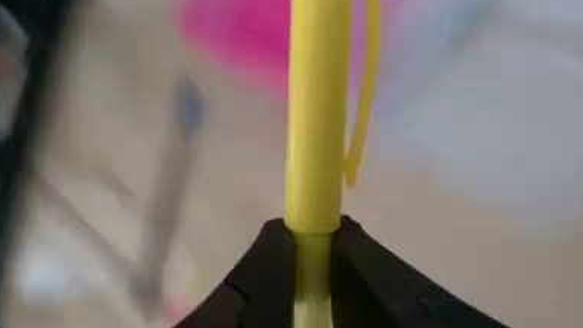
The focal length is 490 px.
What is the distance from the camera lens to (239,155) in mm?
315

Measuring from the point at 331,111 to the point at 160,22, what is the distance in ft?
1.114

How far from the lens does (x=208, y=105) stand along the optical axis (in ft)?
1.117

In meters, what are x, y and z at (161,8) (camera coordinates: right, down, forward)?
(-0.106, -0.127, 0.393)

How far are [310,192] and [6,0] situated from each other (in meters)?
0.509

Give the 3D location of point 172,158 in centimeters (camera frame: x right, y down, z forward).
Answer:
(-8.9, -0.4, 36.0)

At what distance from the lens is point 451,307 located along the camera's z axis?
0.219 feet

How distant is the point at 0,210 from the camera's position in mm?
509

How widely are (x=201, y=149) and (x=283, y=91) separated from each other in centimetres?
8.0

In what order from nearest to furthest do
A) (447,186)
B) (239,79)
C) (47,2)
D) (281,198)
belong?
1. (447,186)
2. (281,198)
3. (239,79)
4. (47,2)

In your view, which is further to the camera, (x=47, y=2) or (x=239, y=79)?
(x=47, y=2)

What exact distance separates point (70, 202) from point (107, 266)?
0.089 m

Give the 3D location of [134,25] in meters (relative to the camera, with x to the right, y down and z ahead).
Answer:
(-0.137, -0.121, 0.416)

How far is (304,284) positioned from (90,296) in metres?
0.365

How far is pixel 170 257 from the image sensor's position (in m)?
0.346

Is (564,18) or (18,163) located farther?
(18,163)

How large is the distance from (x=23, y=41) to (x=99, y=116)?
0.485ft

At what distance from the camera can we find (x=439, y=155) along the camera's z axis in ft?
0.752

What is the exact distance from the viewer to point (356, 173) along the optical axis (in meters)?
0.257

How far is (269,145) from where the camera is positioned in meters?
0.299

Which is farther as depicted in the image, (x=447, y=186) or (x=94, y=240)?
(x=94, y=240)

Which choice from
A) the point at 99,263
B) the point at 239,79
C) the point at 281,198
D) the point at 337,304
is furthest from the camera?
the point at 99,263

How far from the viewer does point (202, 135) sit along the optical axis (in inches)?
13.40
